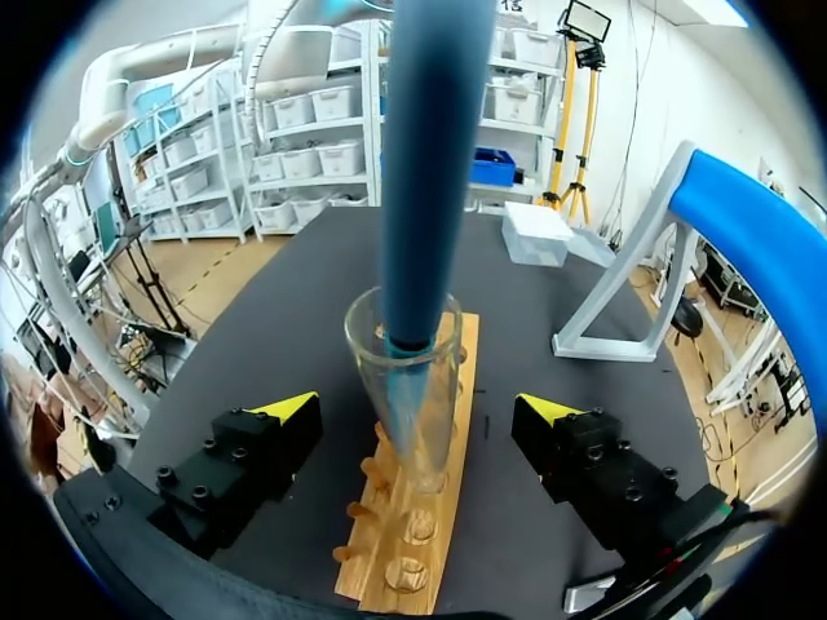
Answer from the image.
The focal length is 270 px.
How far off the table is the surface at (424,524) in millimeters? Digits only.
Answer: 83
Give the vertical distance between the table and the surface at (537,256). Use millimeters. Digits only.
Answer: 19
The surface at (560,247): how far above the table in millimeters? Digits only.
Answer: 42
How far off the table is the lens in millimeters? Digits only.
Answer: 237
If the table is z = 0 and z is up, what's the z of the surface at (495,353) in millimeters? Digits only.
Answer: 0
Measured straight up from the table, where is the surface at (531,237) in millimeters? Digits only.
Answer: 54
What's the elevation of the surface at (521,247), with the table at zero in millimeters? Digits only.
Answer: 33
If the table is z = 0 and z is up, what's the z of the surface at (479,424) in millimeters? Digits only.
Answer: 0
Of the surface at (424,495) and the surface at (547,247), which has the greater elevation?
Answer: surface at (424,495)
